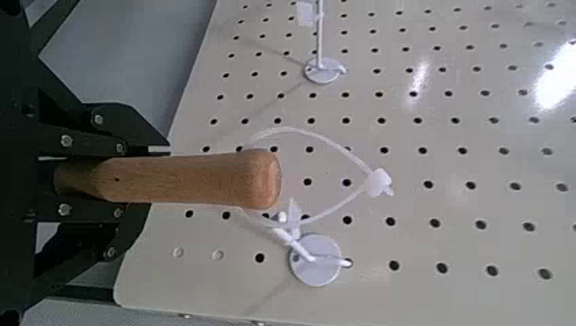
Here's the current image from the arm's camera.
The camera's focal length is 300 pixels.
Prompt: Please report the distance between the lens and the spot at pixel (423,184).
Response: approximately 21.1 cm

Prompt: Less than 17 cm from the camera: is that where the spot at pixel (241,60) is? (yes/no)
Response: no

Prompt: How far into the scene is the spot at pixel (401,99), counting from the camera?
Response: approximately 25.1 cm

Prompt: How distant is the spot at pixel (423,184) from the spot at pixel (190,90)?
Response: approximately 22.4 cm

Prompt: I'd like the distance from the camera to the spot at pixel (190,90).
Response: approximately 28.7 cm

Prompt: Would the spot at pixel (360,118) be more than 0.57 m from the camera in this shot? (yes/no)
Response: no

